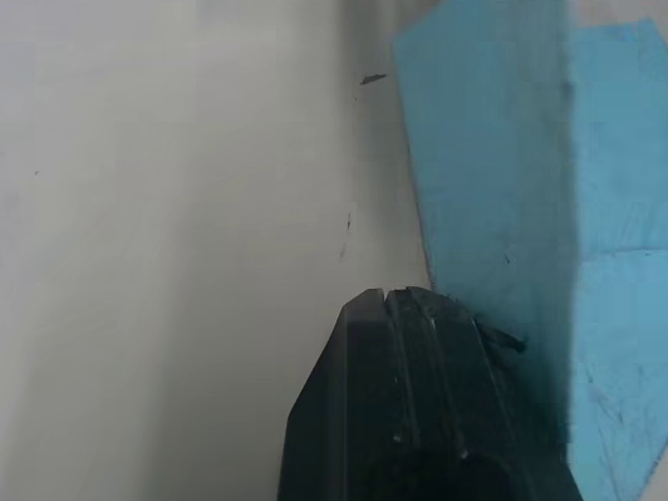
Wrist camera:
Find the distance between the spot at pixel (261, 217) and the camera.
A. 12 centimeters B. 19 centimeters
A

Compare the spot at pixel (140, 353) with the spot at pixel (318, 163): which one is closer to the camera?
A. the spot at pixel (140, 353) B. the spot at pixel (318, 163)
A

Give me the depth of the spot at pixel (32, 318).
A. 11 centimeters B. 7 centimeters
A

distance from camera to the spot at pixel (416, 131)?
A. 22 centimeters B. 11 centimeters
B

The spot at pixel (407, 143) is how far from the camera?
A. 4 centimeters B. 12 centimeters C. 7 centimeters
B

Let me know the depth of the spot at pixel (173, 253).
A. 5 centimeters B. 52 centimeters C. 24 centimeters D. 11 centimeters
D

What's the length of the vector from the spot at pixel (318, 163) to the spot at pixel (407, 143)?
2 centimeters

